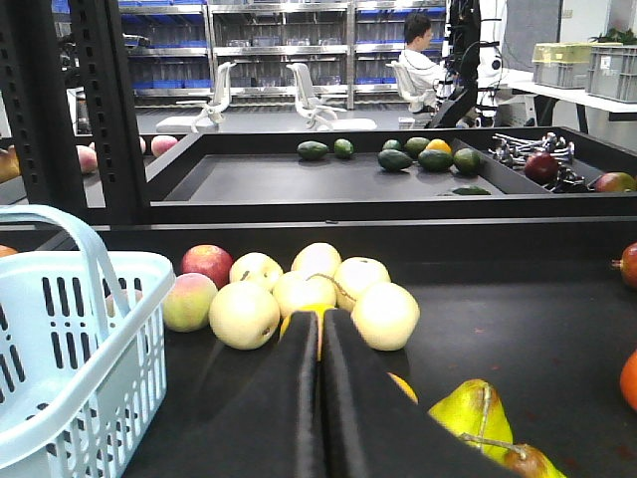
**Question:** Need to know the nearer one: pixel [519, 198] or pixel [263, 303]. Reply in plain English.
**Answer:** Pixel [263, 303] is closest.

**Question:** Relative to the camera, is pixel [308, 178] farther off than pixel [502, 455]? True or false?
**Answer:** True

**Question:** Compared with pixel [463, 387], is pixel [31, 343] farther from the camera? True or false?
**Answer:** True

**Question:** Find the distance between pixel [191, 378] and the camera. [cm] Reply in plain English.
**Answer:** 56.3 cm from the camera.

**Question:** What distance is there between pixel [308, 178] and pixel [502, 455] (cm)? Reply in plain English.
**Answer:** ~100.5 cm

